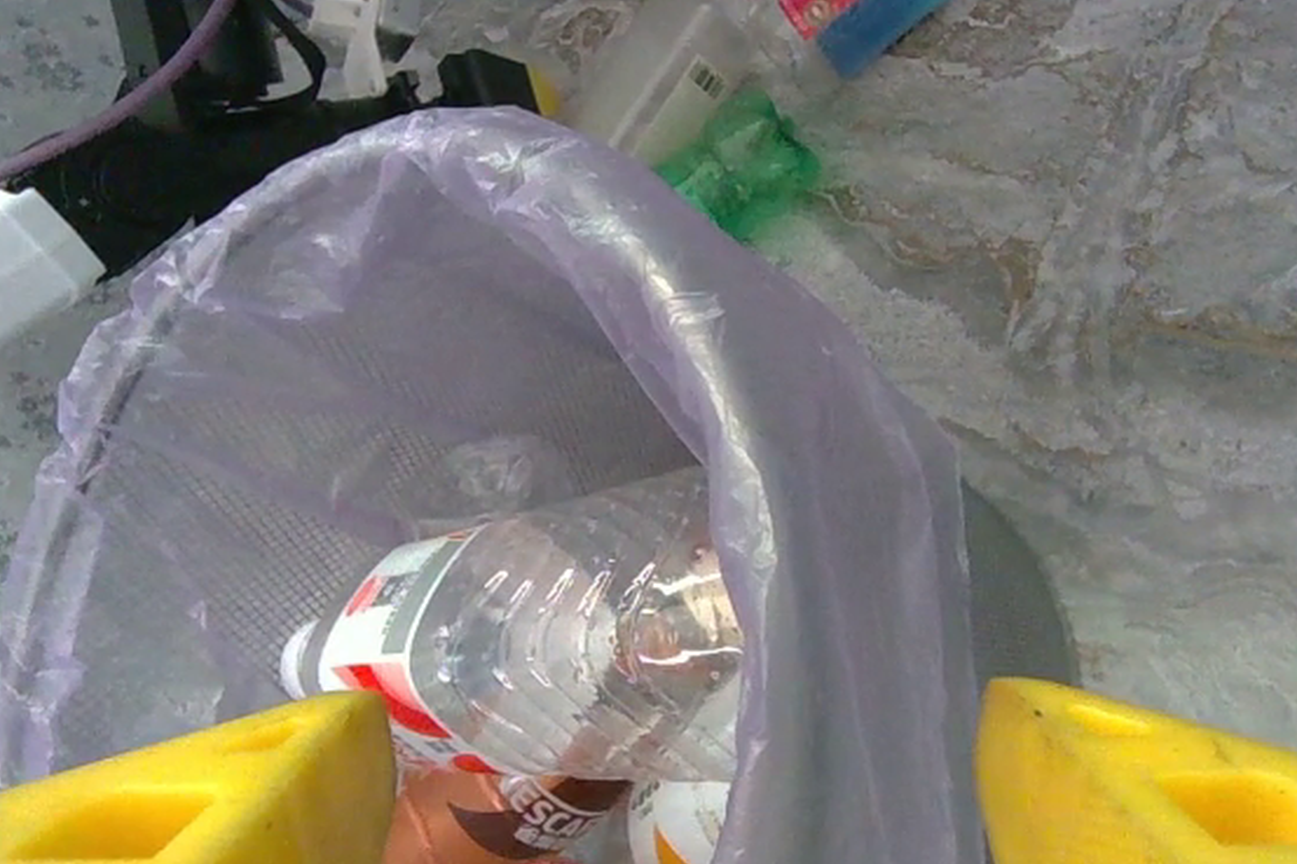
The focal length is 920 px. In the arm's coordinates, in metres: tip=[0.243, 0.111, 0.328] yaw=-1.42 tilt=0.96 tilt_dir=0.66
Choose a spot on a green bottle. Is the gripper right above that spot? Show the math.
Green bottle: at (747, 169)
Spot straight below the gripper: (1175, 716)
Gap right in the picture ≈ -0.137 m
Gap up in the picture ≈ 0.258 m
Picture right, in the arm's axes = (cos(yaw), sin(yaw)) = (cos(-1.42), sin(-1.42)) = (0.150, -0.989)
Picture up, in the arm's axes = (-sin(yaw), cos(yaw)) = (0.989, 0.150)
Move = gap right × picture right + gap up × picture up = -0.137 × (0.150, -0.989) + 0.258 × (0.989, 0.150) = (0.235, 0.174) m
Goal = tip + move = (0.243, 0.111) + (0.235, 0.174) = (0.478, 0.285) m
Distance to move = √(0.235² + 0.174²) = 0.292 m
Lined up (within 0.02 m)? 0.292 ≥ 0.02, so no
